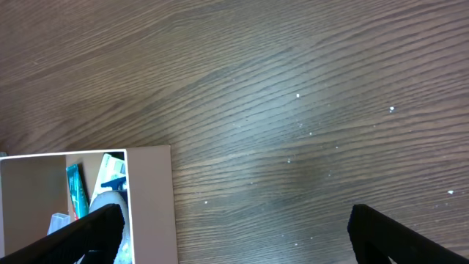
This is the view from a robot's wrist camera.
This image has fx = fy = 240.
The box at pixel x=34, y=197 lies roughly 39.7 centimeters from the fingertips.
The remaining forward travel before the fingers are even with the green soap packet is 21.7 centimeters.
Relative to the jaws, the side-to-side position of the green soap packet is 23.8 centimeters left.
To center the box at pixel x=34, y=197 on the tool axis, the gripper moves 29.7 centimeters left and 16.5 centimeters down.
